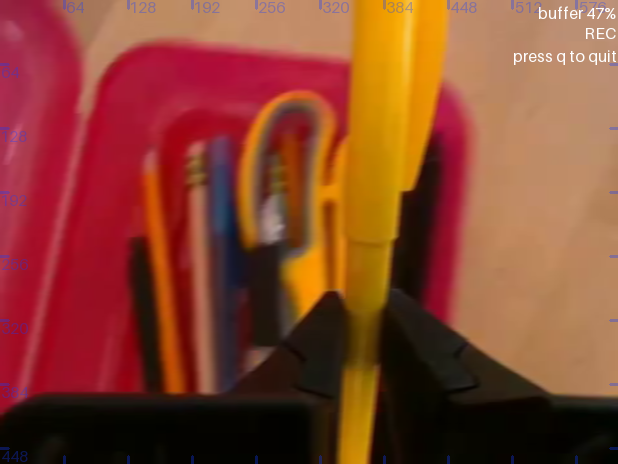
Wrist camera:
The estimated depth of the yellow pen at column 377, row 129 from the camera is 7.5 cm.
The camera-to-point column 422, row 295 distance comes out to 16.0 cm.
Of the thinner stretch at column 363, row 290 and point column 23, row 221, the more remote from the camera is point column 23, row 221.
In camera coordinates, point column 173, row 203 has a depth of 18.3 cm.
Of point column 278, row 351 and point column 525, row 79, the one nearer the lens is point column 278, row 351.
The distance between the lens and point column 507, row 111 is 18.2 cm.
